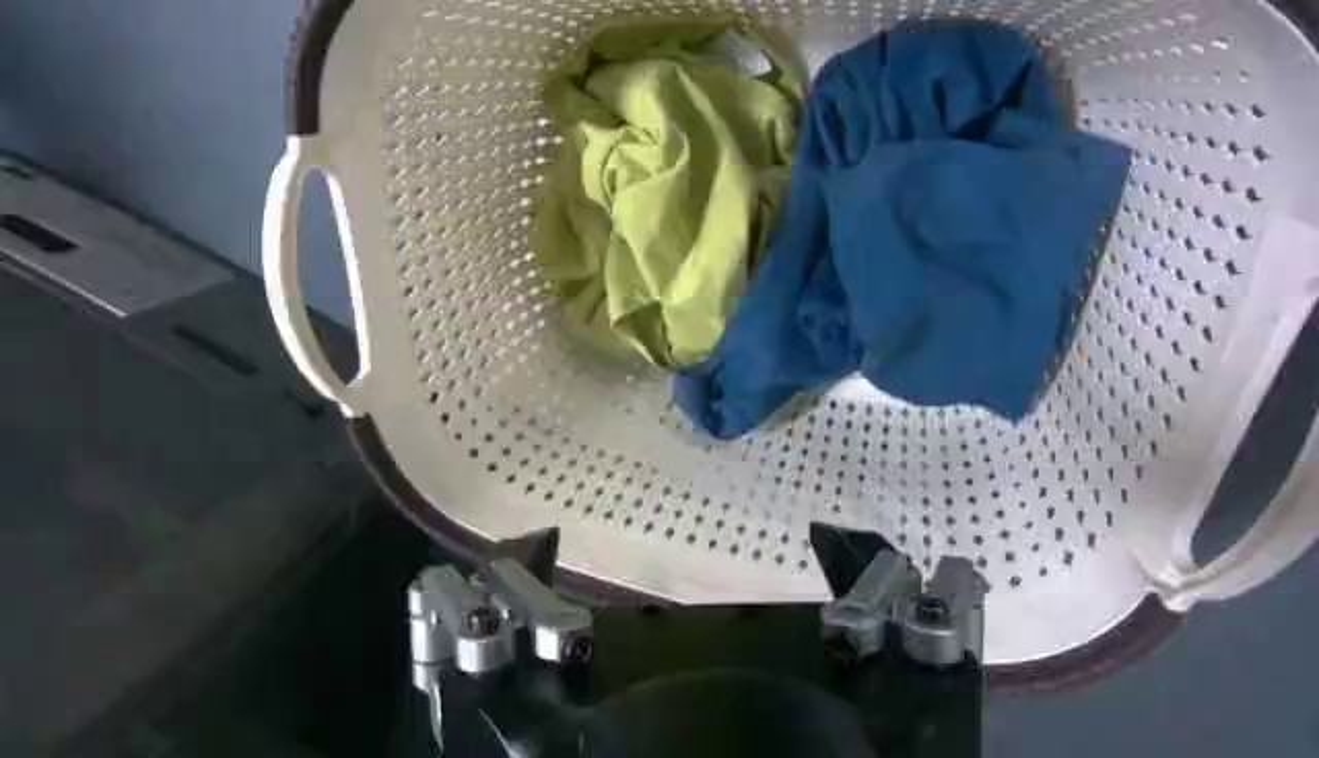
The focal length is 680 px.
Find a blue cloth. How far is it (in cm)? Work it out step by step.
Position in the image: (918, 283)
Edges: (787, 197), (1065, 327)
Span in pixels = sqrt((1065 - 787)^2 + (327 - 197)^2) = 307 px
Actual span ≈ 14.4 cm
Distance from the camera = focal length * actual span / span in pixels = 680 * 14.4 / 307 = 31.9 cm
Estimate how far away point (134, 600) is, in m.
0.371
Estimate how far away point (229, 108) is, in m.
0.566
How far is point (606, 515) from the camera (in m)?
0.365
